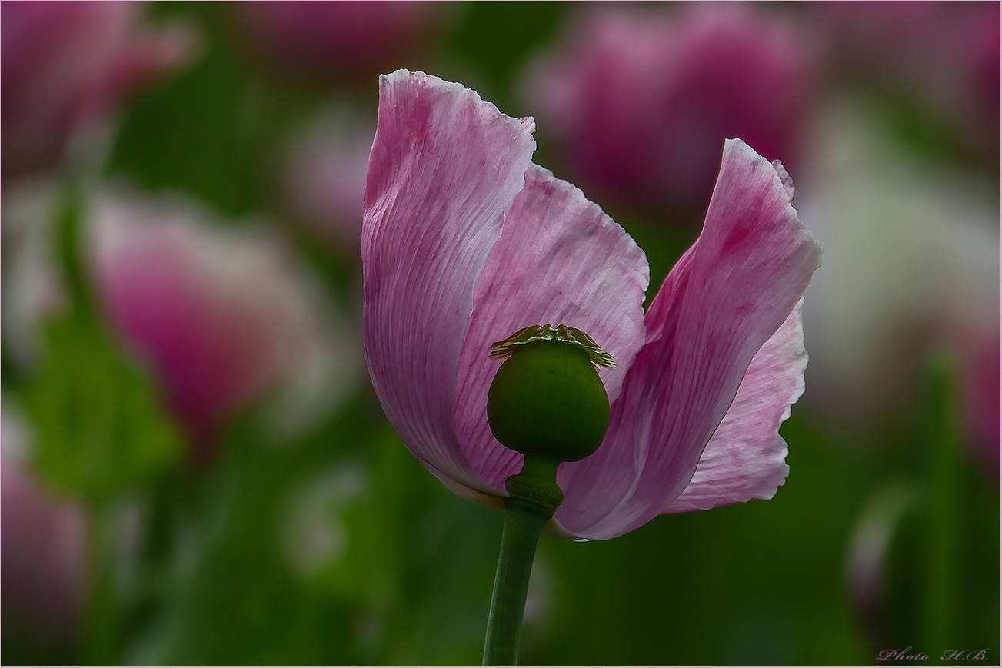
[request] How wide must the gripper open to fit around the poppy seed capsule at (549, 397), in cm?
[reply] 2.2
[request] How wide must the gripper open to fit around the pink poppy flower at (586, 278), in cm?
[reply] 8.2
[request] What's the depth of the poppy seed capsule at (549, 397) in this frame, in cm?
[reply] 29.7
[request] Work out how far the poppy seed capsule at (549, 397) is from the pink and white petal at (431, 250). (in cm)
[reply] 3.6
